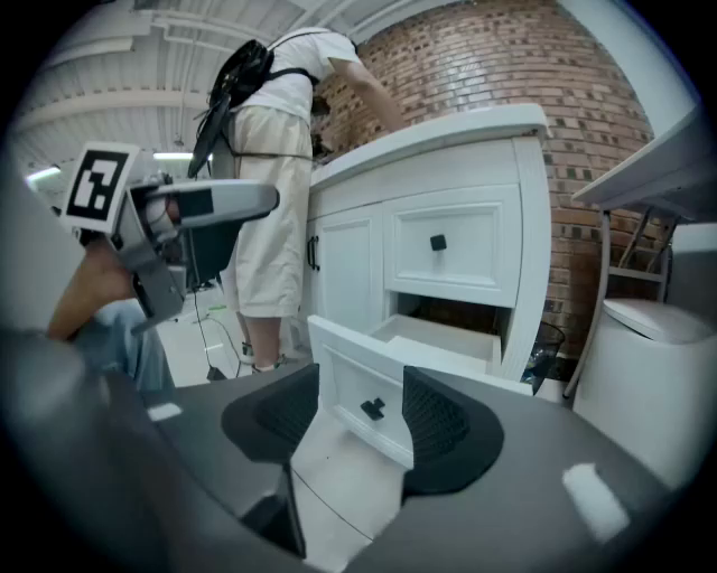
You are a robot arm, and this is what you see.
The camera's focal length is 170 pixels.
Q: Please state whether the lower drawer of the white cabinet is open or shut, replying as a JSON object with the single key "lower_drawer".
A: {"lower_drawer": "open"}
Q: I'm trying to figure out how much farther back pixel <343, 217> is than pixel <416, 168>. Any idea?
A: 6.6 inches
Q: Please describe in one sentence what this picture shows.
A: A wide-angle view past a gripper's dark jaws shows a white cabinet against a brick wall, a person with a black backpack standing beside it, and another gripper-like device bearing a black-and-white marker on the left.
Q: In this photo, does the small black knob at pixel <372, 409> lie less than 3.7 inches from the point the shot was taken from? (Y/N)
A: N
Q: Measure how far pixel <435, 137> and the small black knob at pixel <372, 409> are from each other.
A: 17.9 inches
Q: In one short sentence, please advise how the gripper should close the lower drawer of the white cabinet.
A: Push the front of the drawer gently and squarely toward the cabinet until it is flush.
